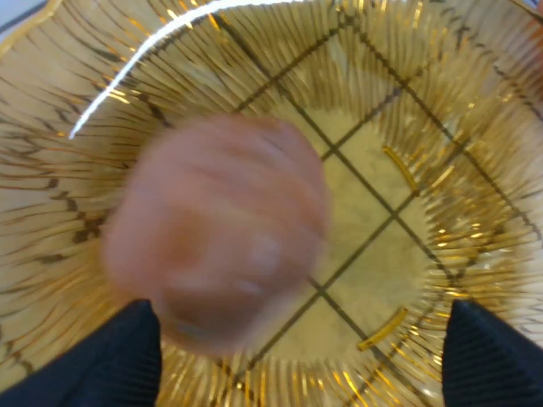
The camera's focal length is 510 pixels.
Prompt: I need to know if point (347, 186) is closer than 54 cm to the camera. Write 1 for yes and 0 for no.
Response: 1

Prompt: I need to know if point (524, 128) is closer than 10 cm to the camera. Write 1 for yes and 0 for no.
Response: 0

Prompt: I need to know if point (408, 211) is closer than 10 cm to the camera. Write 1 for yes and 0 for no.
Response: 0

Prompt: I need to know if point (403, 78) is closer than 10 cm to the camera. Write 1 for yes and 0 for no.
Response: 0

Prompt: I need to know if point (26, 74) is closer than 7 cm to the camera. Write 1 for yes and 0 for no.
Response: 0

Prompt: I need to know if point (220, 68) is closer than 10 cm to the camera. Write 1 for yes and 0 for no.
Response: 0

